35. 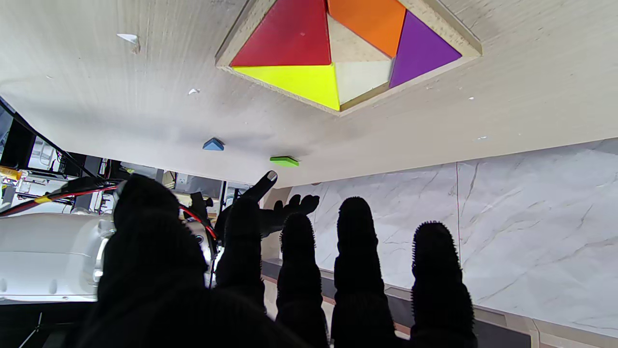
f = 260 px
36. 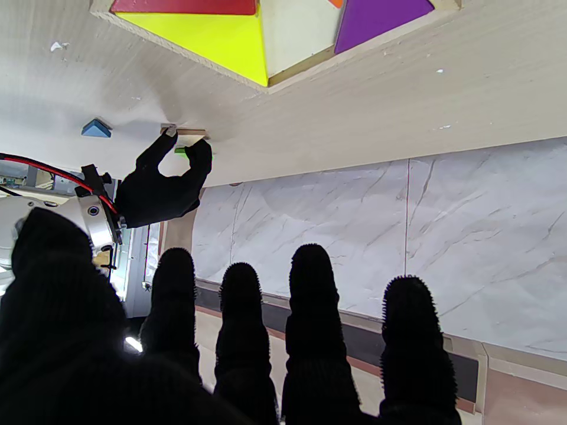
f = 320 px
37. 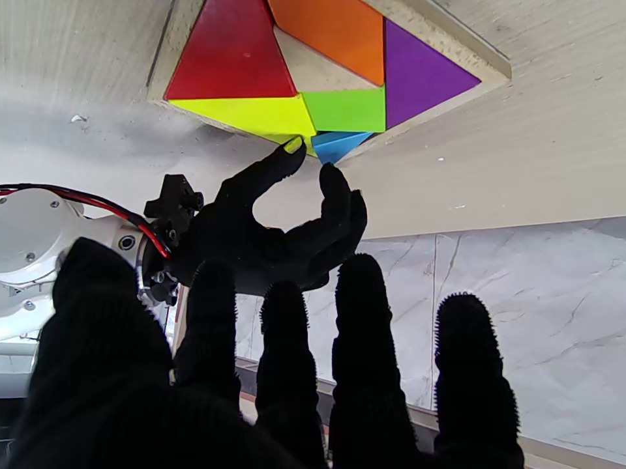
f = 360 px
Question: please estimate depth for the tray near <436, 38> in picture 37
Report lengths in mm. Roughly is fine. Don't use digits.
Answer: one hundred seventy millimetres

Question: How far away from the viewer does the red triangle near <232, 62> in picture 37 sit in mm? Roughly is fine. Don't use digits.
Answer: one hundred ninety-four millimetres

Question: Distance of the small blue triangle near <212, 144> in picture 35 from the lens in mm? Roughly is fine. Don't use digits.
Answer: five hundred twenty-three millimetres

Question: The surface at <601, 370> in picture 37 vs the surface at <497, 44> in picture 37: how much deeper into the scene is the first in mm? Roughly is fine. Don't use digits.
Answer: two hundred forty-six millimetres

